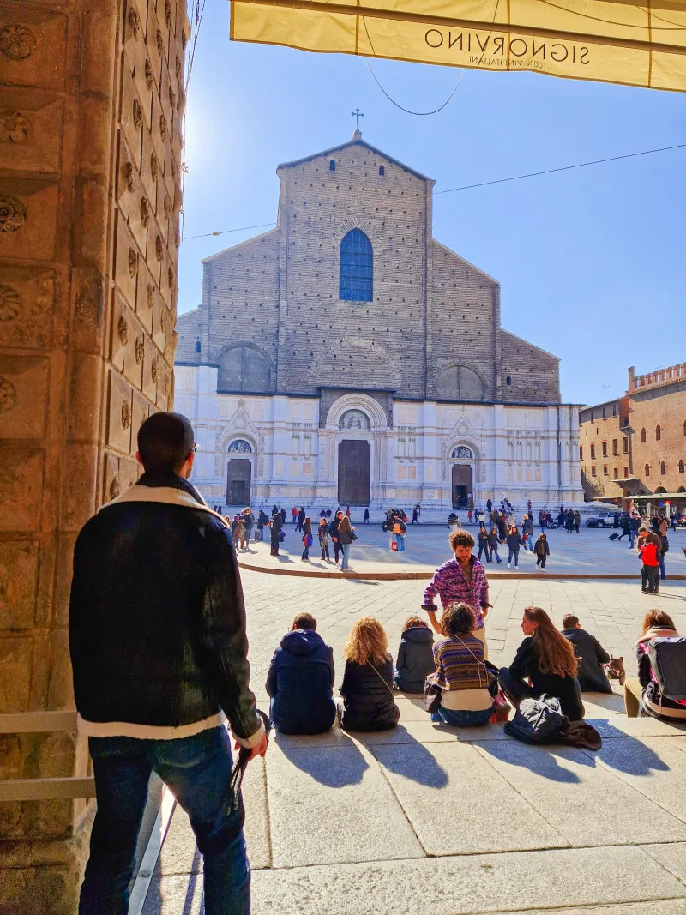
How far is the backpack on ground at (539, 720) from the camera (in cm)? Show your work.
Edges: (505, 724), (567, 724)
Real size ~ 35.4 cm
Size in pixels = 567 - 505 = 62 px
Focal length ~ 590 px
Distance = focal length * real size / size in pixels = 590 * 35.4 / 62 = 336.9 cm
